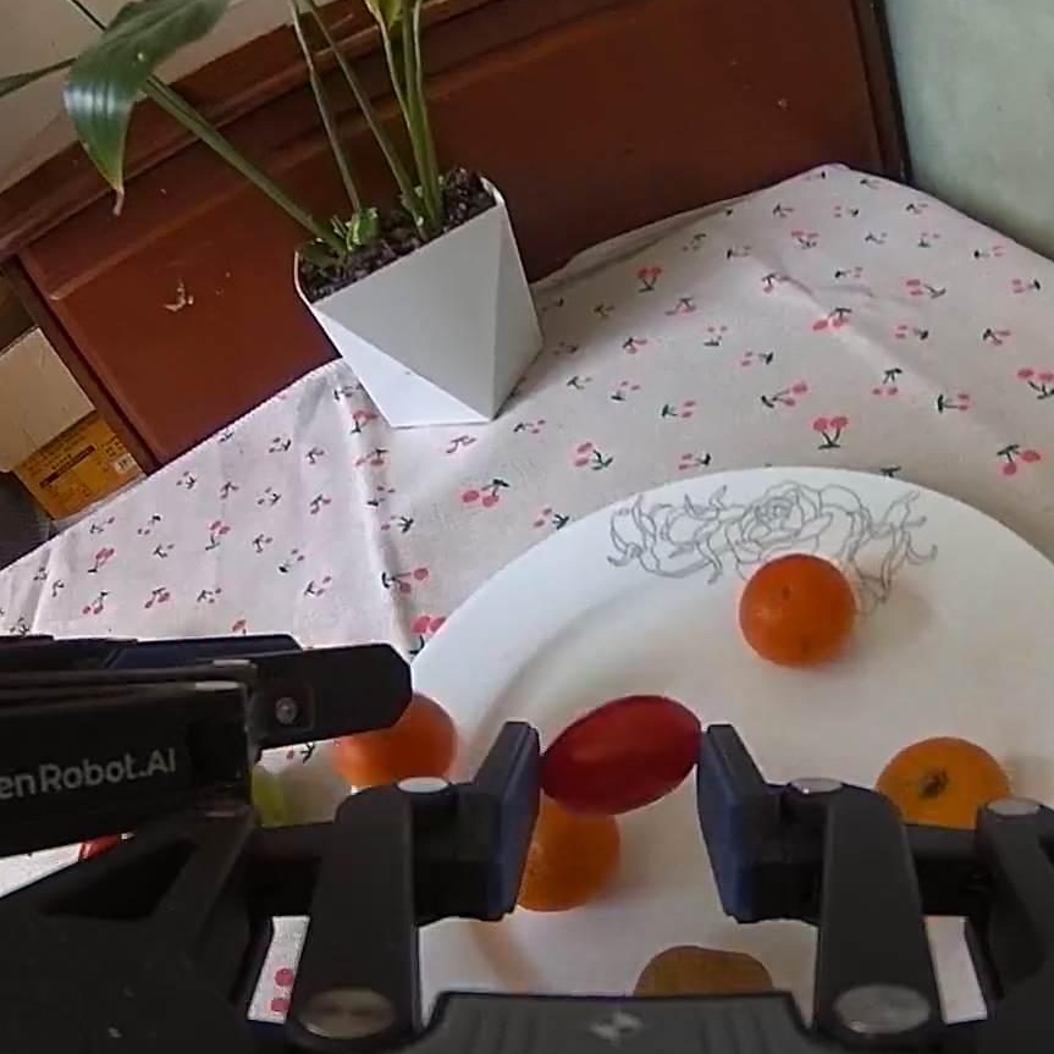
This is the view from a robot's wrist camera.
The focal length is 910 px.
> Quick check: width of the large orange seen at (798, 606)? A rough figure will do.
Best guess: 3cm.
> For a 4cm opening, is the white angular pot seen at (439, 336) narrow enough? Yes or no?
No.
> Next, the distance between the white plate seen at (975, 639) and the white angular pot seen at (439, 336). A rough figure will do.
Straight line: 23cm.
